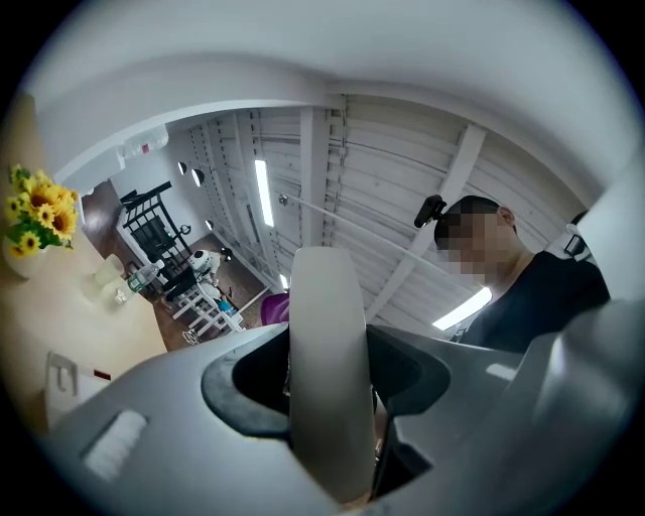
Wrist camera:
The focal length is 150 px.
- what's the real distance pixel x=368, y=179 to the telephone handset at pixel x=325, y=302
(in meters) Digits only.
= 2.00
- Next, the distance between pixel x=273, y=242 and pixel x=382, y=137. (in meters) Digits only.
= 3.71
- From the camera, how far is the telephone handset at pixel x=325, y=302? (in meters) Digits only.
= 0.11
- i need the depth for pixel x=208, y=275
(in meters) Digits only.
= 2.55
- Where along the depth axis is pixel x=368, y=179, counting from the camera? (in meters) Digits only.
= 1.77
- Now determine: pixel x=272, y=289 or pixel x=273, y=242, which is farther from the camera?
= pixel x=272, y=289
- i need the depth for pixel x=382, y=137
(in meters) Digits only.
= 1.40
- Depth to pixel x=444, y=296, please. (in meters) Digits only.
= 1.89
